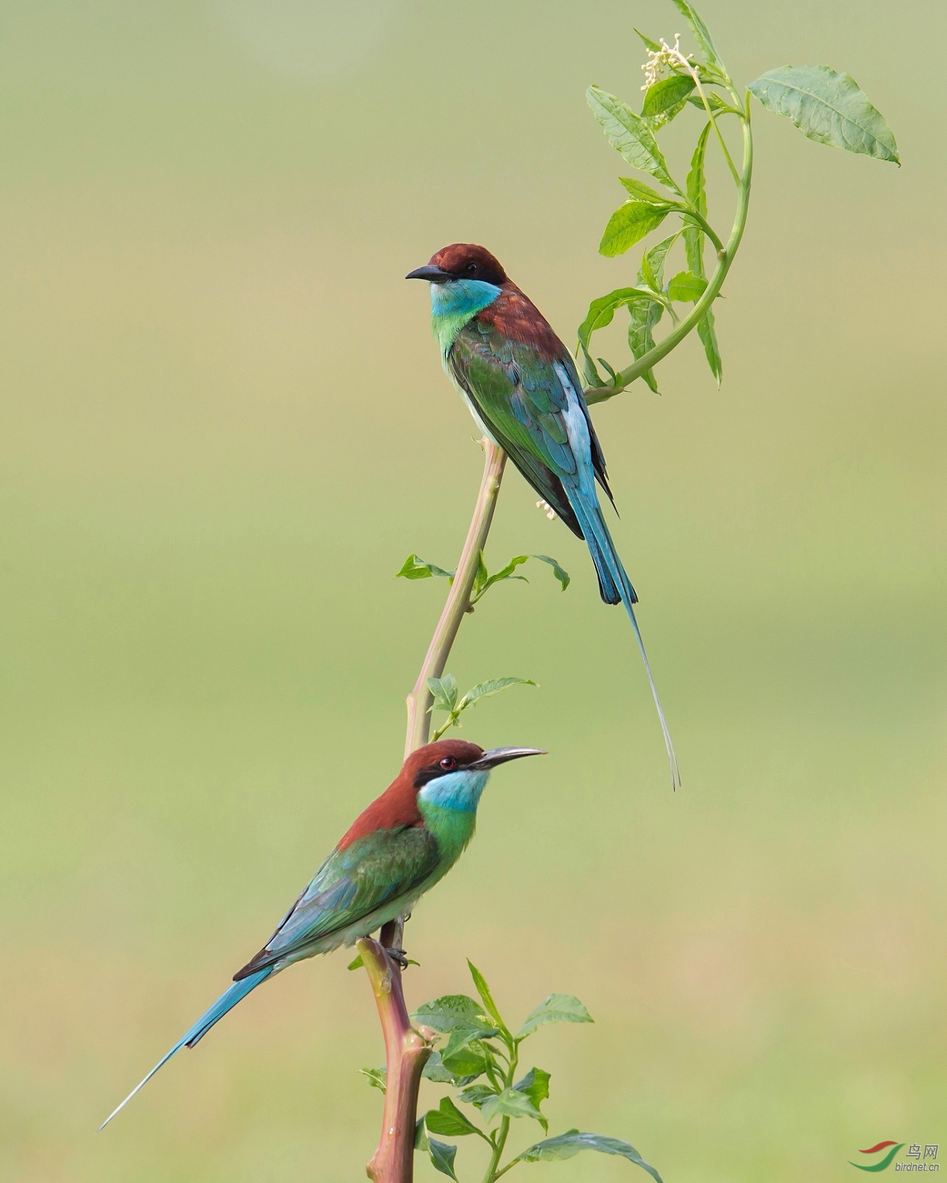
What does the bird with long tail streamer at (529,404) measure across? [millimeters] Around 51mm, I'd say.
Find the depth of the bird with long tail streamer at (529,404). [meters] It's roughly 0.85m from the lens.
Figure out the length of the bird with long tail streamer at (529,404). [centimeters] Somewhere around 28cm.
